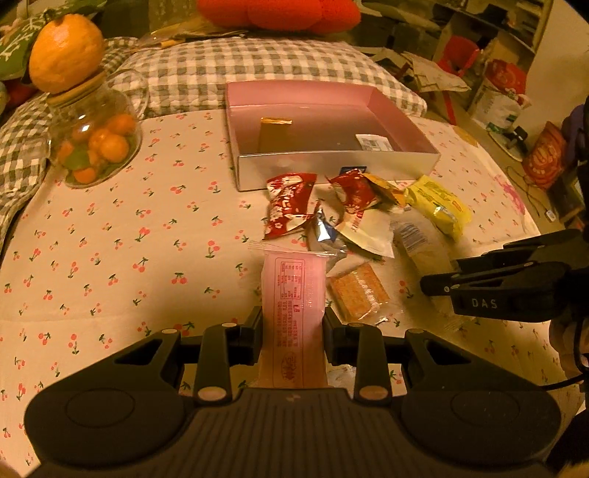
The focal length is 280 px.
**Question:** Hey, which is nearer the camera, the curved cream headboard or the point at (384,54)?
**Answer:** Not in the image.

**Question:** How far into the scene is the point at (220,389), counting from the camera (cm)?
**Answer:** 6.1

**Question:** What's the camera's distance to the pink snack packet (cm)?
**Answer:** 14.1

**Question:** Guess how far the pink box at (368,161) is from the lens. Use cm.
**Answer:** 28.5

**Question:** What is the depth value of the point at (467,299) (cm)?
**Answer:** 14.6

**Question:** At which pixel can you see a small white packet, and how far away, in cm?
**Answer:** (373,143), 34.1 cm

